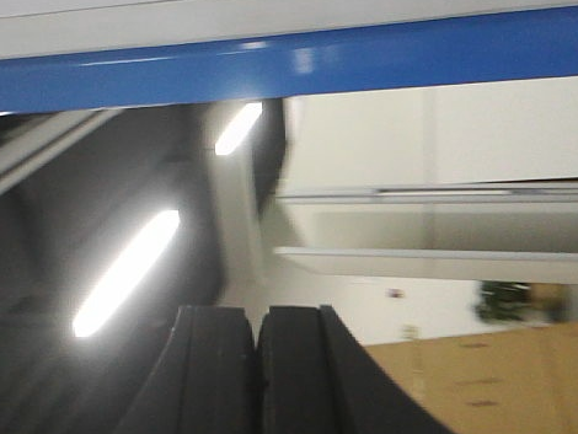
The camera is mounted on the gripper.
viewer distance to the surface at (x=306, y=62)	446 millimetres
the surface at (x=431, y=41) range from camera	416 millimetres
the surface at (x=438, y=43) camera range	415 millimetres
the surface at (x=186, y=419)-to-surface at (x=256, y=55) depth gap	370 millimetres
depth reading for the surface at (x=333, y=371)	96 millimetres
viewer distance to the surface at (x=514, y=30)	432 millimetres
